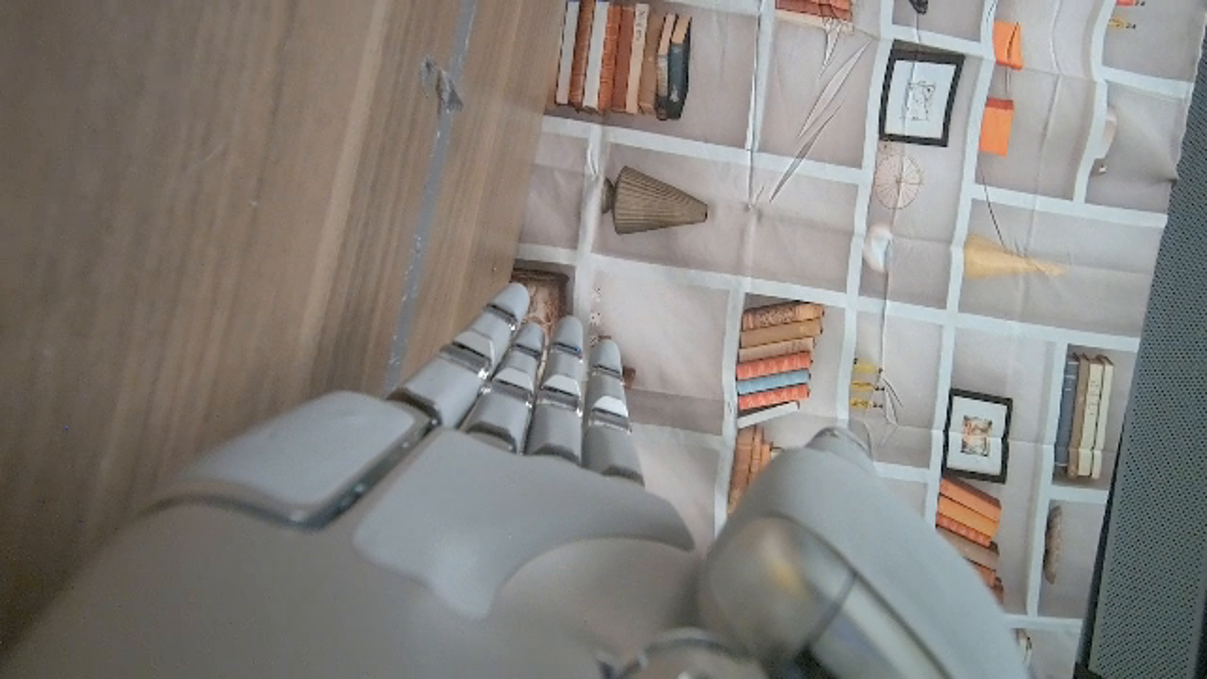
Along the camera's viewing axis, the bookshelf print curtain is 557 mm out.
